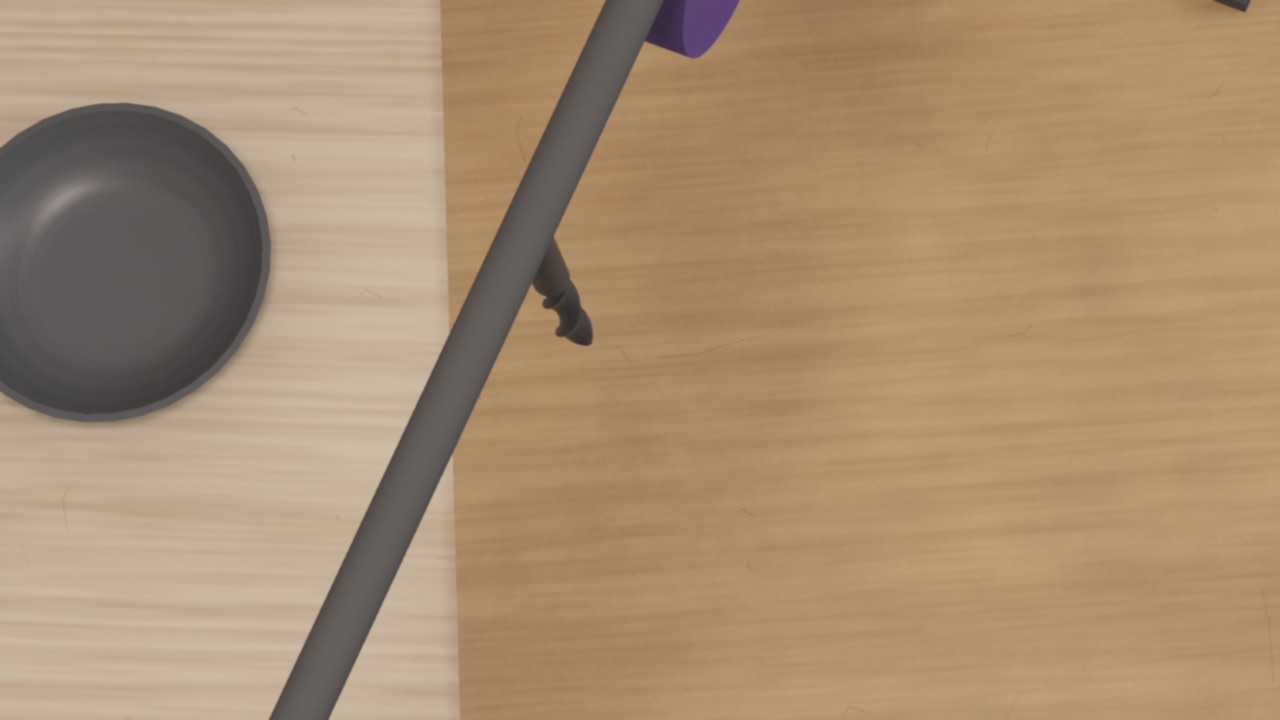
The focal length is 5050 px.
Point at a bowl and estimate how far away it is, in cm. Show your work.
Position in the image: (123, 261)
Edges: (135, 104), (135, 416)
Span in the image = 416 − 104 = 312 px
Actual span ≈ 11.5 cm
Depth = focal length × actual span ÷ span in the image = 5050 × 11.5 ÷ 312 = 186.1 cm
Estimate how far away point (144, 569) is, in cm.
176.4
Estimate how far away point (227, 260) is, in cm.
178.5
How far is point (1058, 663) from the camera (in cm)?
171.3
